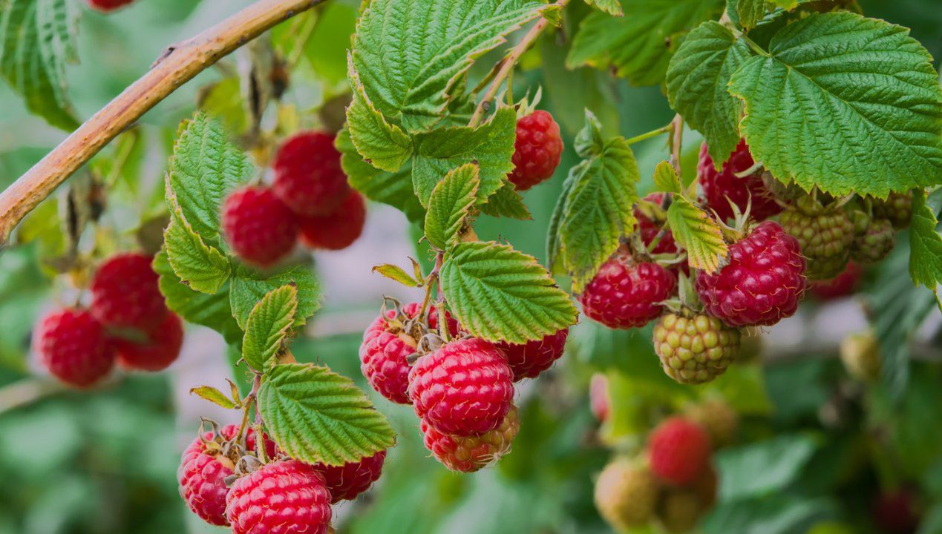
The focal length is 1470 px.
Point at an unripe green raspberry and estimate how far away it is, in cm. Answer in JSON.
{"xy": [694, 346], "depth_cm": 27.5}
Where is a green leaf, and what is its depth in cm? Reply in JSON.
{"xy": [708, 87], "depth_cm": 27.1}
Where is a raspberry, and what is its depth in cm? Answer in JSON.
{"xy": [756, 279], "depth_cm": 26.4}
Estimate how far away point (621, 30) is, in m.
0.309
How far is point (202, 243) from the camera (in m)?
0.259
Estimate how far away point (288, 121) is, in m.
0.380
